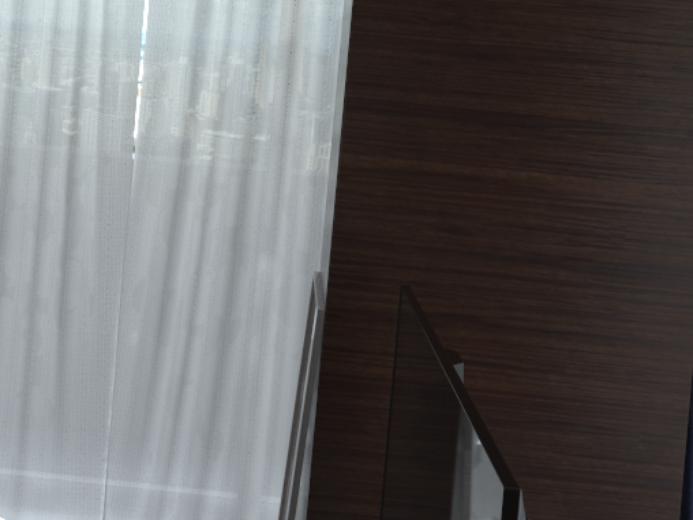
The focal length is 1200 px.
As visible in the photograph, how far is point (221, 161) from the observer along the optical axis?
4315mm

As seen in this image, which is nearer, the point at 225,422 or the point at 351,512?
the point at 351,512

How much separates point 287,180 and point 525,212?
1.77 meters

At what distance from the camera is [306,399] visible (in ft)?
8.85

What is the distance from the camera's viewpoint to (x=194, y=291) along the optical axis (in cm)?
435

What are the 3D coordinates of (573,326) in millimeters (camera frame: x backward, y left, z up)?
(-2706, -485, -136)

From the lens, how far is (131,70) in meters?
4.22

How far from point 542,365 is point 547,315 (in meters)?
0.11

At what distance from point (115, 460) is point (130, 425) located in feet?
0.45

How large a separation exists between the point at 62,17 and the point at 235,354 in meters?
1.36

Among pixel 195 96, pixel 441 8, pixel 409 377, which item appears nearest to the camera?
pixel 409 377

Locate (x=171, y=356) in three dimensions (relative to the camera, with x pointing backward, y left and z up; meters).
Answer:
(-4.42, 0.63, -0.35)

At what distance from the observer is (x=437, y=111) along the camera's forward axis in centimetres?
262

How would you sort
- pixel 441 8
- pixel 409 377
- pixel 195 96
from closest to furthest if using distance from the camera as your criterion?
pixel 409 377 < pixel 441 8 < pixel 195 96

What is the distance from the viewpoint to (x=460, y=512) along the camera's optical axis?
1.65m

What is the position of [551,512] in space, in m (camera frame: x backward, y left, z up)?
(-2.77, -0.43, -0.53)

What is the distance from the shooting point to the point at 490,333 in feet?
8.86

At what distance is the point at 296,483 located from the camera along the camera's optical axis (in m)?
2.72

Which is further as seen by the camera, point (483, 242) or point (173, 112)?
point (173, 112)

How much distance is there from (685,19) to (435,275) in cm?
77

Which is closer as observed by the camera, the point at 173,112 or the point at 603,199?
the point at 603,199

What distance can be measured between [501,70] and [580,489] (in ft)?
3.00

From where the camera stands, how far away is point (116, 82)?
4254 mm
